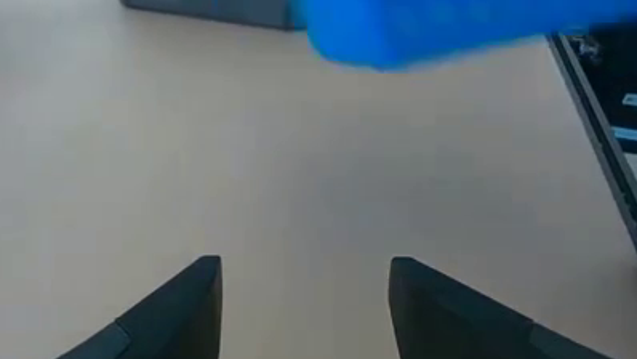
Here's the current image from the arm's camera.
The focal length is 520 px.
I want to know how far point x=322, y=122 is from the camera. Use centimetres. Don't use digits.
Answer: Thirty-eight centimetres
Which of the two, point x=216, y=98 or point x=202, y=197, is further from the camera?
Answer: Point x=216, y=98
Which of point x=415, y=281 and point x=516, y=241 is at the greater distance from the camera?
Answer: Point x=516, y=241
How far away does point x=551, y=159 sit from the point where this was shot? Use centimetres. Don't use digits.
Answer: Thirty-eight centimetres
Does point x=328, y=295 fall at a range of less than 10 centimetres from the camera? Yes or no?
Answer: No
